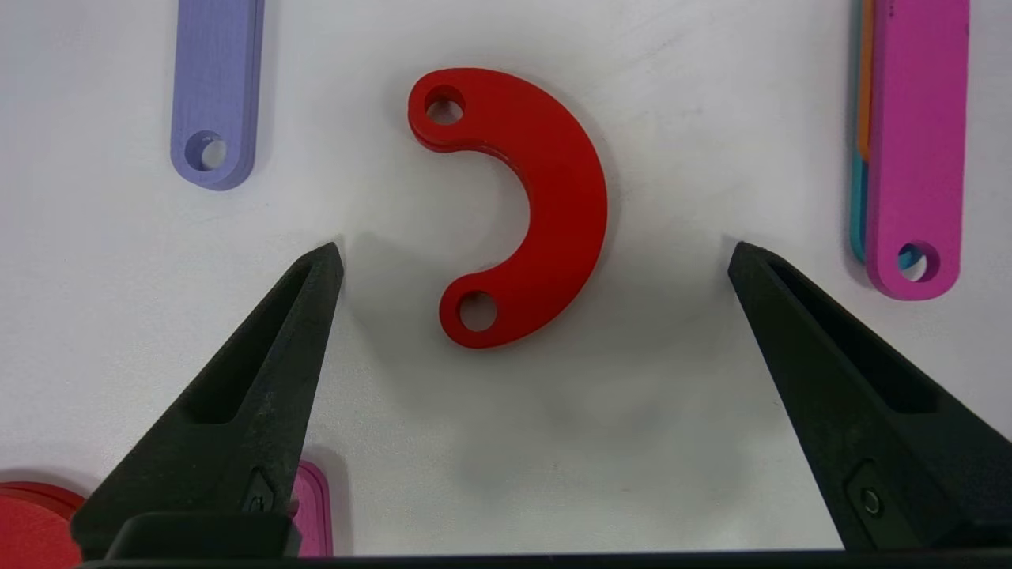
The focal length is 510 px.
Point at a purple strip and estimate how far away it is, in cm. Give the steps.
Location: (213, 95)
Edge pixels: (173, 91), (258, 96)
Size in the image = √((258 − 173)² + (96 − 91)²) = 85 px
True size ≈ 2.0 cm
Distance from the camera = focal length × true size / size in the image = 510 × 2.0 / 85 = 12.0 cm
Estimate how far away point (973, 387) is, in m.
0.124
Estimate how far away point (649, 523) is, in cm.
12.3
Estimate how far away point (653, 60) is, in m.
0.130
